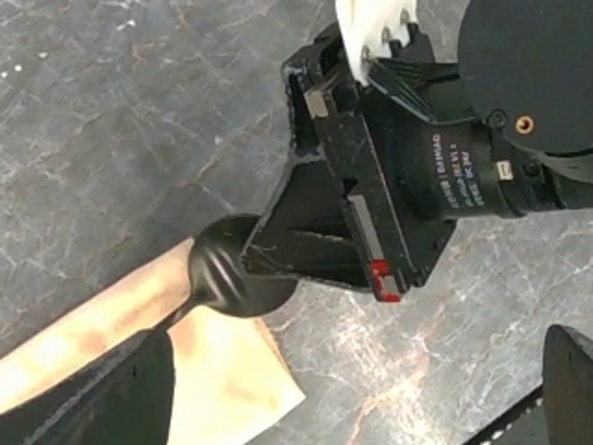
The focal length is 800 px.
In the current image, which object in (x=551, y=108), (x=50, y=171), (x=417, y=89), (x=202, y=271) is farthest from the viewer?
(x=50, y=171)

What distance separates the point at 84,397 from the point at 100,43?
1.122 ft

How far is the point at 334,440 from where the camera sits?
42.4cm

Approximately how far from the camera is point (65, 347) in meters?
0.38

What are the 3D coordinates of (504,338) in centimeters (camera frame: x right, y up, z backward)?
(12.1, -6.7, -45.3)

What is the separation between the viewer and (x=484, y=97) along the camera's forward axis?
199 mm

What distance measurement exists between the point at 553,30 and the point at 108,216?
0.27 meters

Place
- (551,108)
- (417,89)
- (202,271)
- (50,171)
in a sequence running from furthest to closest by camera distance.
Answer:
1. (50,171)
2. (202,271)
3. (417,89)
4. (551,108)

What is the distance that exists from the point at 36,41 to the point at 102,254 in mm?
112

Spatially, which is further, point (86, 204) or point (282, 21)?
point (282, 21)

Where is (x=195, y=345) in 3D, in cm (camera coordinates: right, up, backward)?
(-4.8, -6.0, -39.5)

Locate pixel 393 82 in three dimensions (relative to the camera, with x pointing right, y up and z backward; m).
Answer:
(0.034, 0.049, -0.278)

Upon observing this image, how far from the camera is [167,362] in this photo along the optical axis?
5.71 inches

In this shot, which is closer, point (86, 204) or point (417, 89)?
point (417, 89)

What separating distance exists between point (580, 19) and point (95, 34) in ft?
0.96

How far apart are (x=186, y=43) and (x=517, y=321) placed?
0.24 metres

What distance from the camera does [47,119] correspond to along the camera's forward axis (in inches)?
16.18

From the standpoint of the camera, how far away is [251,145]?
1.420ft

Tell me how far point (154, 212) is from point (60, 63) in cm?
8.8

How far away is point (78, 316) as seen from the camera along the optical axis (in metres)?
0.38

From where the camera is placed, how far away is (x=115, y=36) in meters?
0.42

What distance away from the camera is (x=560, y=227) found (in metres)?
0.47

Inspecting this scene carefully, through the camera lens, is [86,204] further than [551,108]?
Yes
